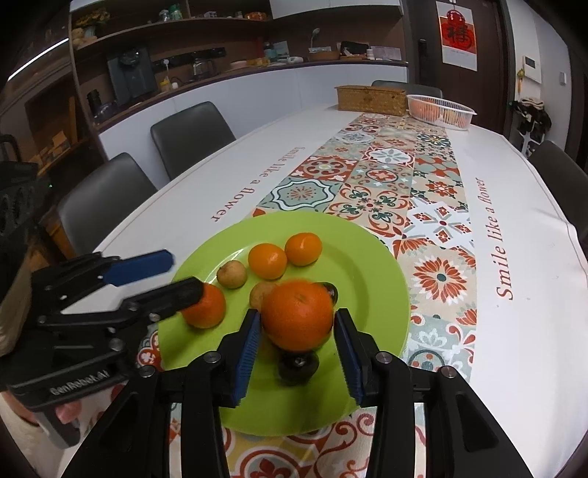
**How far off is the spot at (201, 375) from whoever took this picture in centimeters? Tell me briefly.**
6.5 cm or so.

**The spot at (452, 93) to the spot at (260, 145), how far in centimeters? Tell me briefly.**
Somewhere around 198.4 cm.

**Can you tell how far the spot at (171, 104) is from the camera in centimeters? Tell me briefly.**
About 75.4 cm.

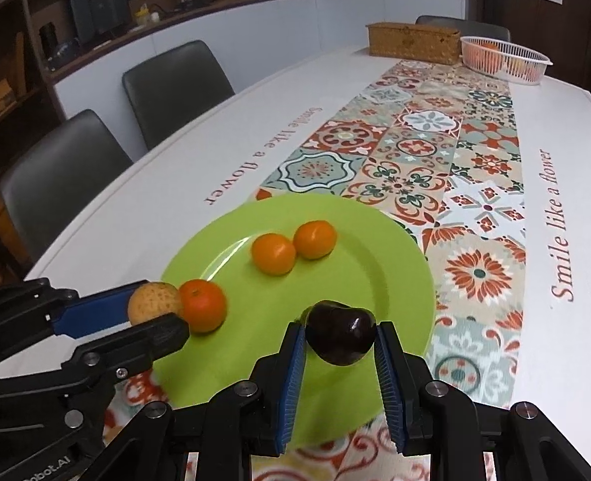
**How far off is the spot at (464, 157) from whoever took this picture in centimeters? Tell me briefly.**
33.2 cm or so.

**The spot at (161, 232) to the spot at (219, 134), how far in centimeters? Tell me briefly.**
Somewhere around 23.7 cm.

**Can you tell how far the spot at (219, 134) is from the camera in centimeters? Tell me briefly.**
About 49.5 cm.

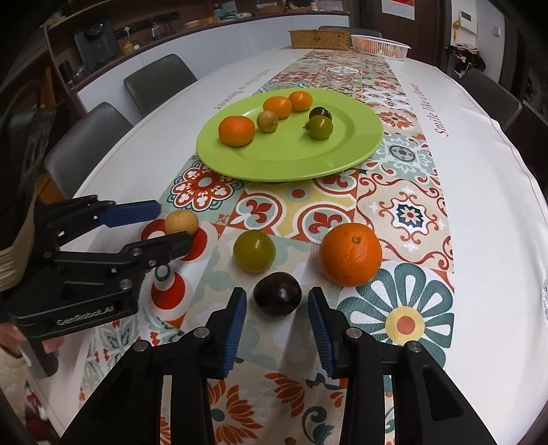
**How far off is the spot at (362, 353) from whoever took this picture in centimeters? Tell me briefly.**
6.4 cm or so.

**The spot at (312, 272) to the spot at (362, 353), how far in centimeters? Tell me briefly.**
Somewhere around 8.0 cm.

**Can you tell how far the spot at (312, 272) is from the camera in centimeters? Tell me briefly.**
About 14.1 cm.

